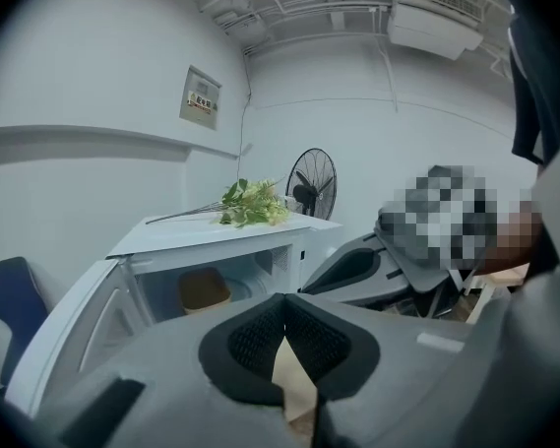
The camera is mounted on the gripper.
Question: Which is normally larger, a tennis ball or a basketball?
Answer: A basketball is normally larger than a tennis ball.

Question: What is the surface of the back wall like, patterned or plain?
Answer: The back wall is plain white with no printed pattern.

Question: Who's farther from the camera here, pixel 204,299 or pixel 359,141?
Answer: Pixel 359,141

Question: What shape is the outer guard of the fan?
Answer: The fan's outer guard is round.

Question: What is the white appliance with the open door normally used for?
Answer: It looks like a microwave, which is normally used for heating food.

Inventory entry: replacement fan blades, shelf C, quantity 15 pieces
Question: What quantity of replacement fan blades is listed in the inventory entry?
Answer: 15 pieces

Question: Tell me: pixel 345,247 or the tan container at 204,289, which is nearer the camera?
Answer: Pixel 345,247

